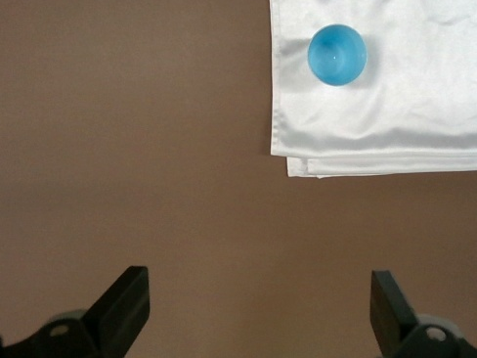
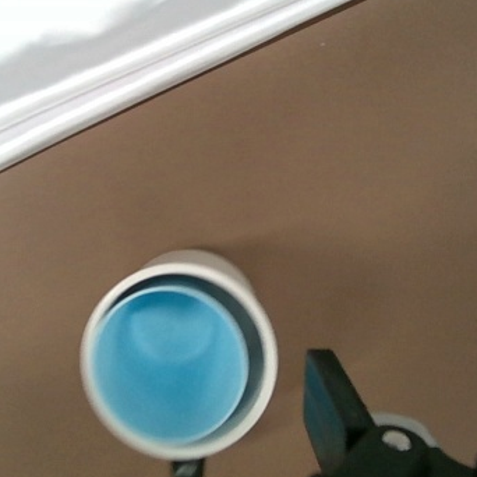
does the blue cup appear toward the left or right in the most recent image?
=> Left.
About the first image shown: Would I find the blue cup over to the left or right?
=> Right.
